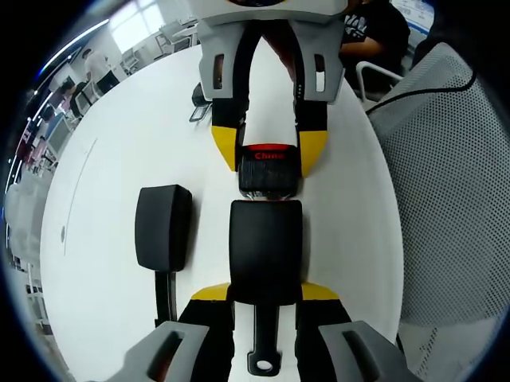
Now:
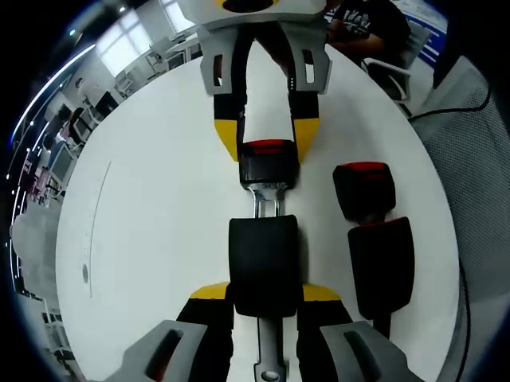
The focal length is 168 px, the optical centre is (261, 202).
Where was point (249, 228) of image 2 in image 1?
moved
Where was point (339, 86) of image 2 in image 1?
hidden
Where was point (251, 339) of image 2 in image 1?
[150, 289]
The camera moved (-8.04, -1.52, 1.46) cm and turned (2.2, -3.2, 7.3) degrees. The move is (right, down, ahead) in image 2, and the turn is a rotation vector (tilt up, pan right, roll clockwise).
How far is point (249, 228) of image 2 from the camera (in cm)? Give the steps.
Match in image 1: it moved, so can't triangulate
Depth ≈ 11.6 cm
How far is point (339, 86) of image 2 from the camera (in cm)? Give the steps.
Match in image 1: hidden, so can't triangulate
Depth ≈ 19.5 cm
